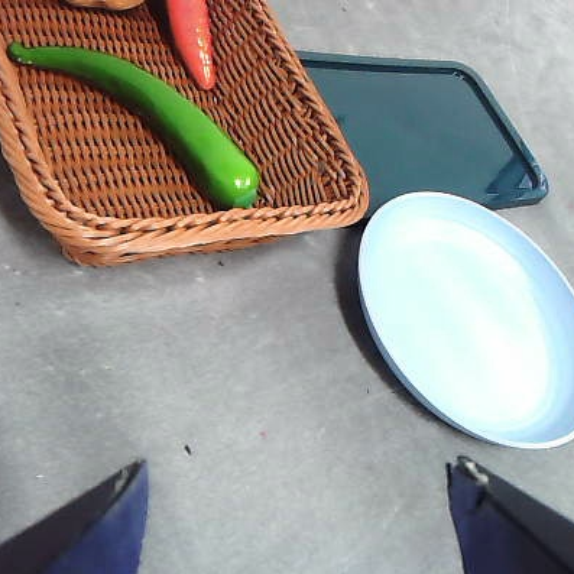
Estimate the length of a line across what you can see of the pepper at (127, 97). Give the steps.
True span ≈ 14.4 cm
Edges: (55, 46), (257, 190)
Apparent span = sqrt((257 - 55)^2 + (190 - 46)^2) = 248 px
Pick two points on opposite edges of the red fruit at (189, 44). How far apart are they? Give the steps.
True span ≈ 2.4 cm
Edges: (176, 46), (212, 41)
Apparent span = sqrt((212 - 176)^2 + (46 - 41)^2) = 36 px
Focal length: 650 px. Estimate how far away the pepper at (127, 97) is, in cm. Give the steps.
Distance from the camera = focal length * true span / apparent span = 650 * 14.4 / 248 = 37.7 cm
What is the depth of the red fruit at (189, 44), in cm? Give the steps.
Distance from the camera = focal length * true span / apparent span = 650 * 2.4 / 36 = 43.3 cm
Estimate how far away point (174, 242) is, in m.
0.304
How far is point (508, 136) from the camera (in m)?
0.600
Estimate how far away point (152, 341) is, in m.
0.344
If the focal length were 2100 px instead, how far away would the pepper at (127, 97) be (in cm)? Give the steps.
Distance from the camera = focal length * true span / apparent span = 2100 * 14.4 / 248 = 121.9 cm
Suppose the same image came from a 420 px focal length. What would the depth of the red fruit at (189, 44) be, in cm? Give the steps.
Distance from the camera = focal length * true span / apparent span = 420 * 2.4 / 36 = 28.0 cm
